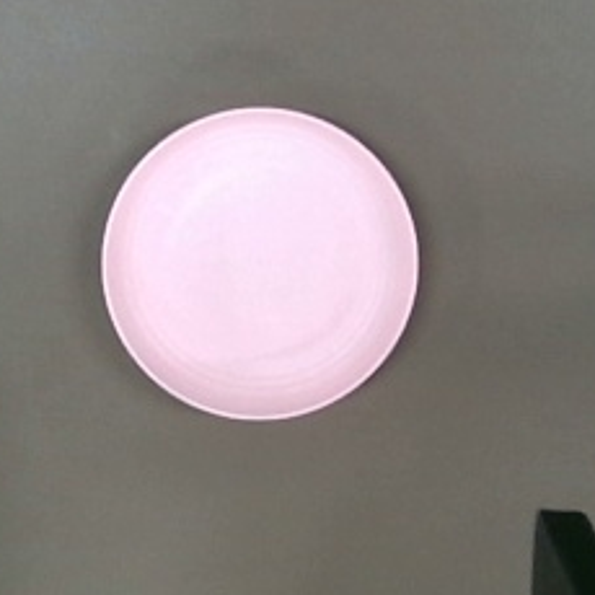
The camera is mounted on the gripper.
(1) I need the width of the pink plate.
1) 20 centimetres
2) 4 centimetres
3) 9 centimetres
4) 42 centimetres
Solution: 1
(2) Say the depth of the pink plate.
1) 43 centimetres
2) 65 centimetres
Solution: 2
